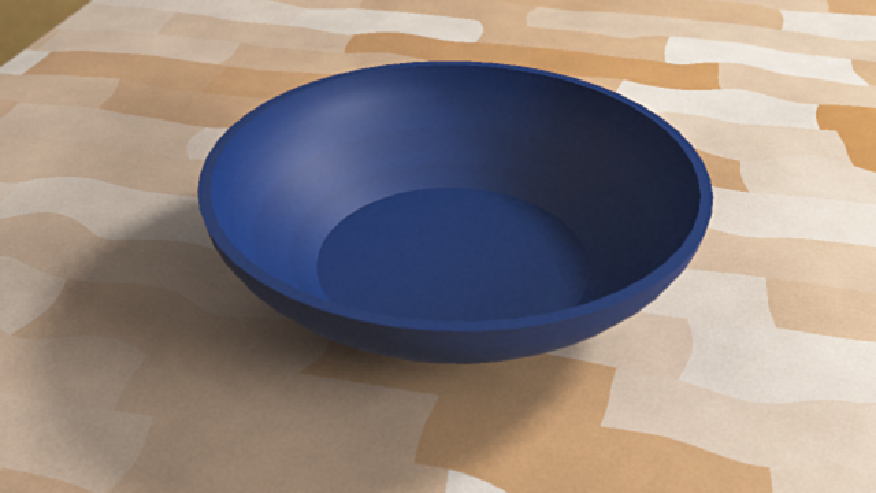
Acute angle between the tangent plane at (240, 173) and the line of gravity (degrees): 29
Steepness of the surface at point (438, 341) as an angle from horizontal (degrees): 76
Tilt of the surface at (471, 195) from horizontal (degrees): 1
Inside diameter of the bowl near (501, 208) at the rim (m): 0.13
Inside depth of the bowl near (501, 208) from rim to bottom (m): 0.03
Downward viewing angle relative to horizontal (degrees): 35
